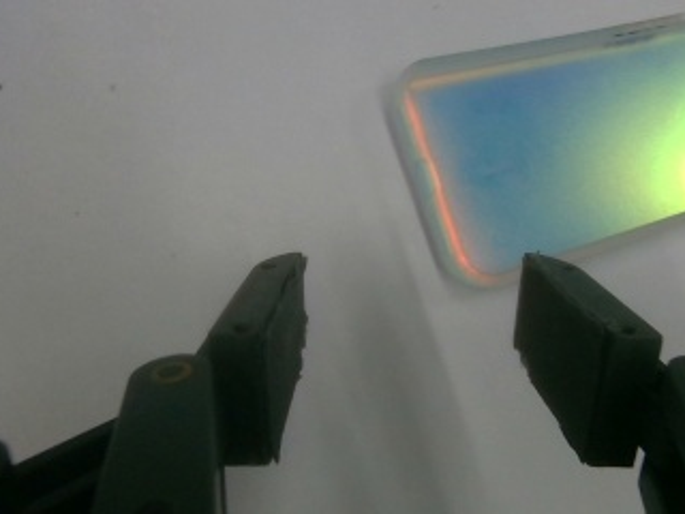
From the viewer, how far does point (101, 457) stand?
65 millimetres

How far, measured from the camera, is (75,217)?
13.1 cm

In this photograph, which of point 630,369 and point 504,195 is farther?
point 504,195

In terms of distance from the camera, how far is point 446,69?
155 mm

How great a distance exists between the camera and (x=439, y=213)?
14.6cm

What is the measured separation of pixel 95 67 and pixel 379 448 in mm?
137

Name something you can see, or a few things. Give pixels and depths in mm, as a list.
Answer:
- case (591, 138): 159 mm

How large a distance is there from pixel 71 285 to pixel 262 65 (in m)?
0.084

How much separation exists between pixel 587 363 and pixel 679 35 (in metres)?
0.171

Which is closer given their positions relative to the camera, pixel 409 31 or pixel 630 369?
pixel 630 369

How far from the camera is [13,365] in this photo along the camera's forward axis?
12.3 centimetres

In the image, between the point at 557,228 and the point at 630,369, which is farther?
the point at 557,228

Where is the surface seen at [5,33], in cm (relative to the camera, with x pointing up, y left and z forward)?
(6.3, 9.5, 13.7)

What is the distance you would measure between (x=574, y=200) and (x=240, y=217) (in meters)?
0.110

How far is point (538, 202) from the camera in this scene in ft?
0.497

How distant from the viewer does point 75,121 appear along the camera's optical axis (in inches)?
5.33

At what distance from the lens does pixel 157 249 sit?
0.436ft

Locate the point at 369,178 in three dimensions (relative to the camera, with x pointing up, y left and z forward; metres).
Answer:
(0.024, -0.008, 0.145)
